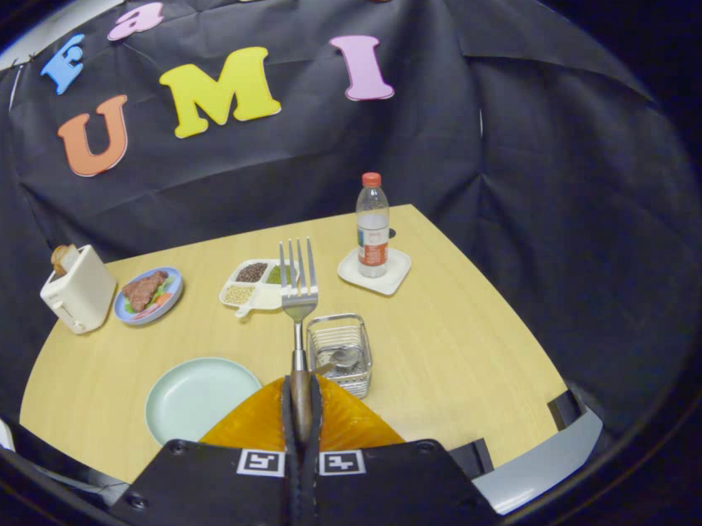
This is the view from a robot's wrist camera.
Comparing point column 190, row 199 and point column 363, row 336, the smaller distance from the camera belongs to point column 363, row 336.
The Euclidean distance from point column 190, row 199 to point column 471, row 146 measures 39.9 inches.
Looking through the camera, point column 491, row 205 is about 35.8 inches away.
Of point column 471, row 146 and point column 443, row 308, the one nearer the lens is point column 443, row 308.
